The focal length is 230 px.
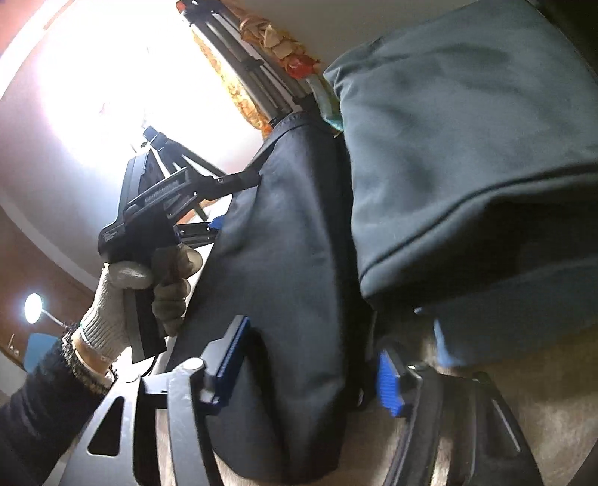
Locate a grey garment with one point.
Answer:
(467, 150)

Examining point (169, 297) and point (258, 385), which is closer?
point (258, 385)

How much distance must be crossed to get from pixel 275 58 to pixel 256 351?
0.982 feet

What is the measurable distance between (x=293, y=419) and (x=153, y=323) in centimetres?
16.3

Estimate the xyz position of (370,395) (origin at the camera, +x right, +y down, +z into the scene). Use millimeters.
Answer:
(33, 63, 85)

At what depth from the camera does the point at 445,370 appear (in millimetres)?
79

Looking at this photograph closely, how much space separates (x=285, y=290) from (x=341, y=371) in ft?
0.174

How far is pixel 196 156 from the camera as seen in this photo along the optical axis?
1.136ft

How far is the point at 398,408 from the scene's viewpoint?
5.7cm

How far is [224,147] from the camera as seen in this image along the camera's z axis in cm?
37.0

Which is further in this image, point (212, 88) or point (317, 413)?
point (212, 88)

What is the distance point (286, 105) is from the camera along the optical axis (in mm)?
255

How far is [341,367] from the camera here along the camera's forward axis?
0.273ft

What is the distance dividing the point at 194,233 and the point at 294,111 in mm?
194

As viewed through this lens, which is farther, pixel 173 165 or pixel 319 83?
pixel 173 165

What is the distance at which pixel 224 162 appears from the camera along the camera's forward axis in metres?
0.392

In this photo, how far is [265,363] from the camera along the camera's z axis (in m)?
0.105

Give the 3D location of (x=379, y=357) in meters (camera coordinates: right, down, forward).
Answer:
(0.035, 0.044, 0.086)
